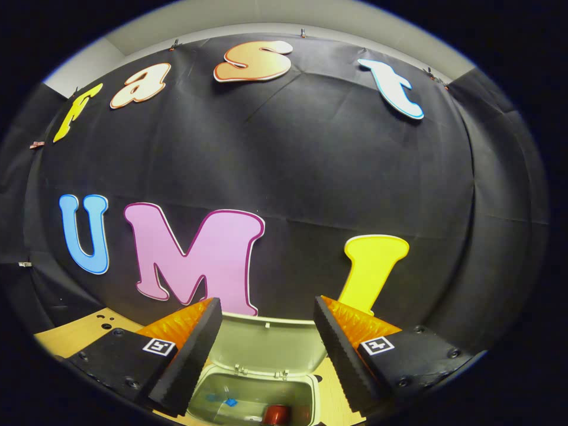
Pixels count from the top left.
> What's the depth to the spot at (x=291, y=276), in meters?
0.385 meters.
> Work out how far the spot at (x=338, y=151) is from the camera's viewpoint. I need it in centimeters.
35.6 centimeters.
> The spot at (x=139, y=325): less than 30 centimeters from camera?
No.
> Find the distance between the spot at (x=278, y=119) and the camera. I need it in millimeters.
348 millimeters.
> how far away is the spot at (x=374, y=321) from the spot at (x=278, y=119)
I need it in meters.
0.395 meters.
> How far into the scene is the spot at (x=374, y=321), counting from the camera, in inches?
3.6 inches.
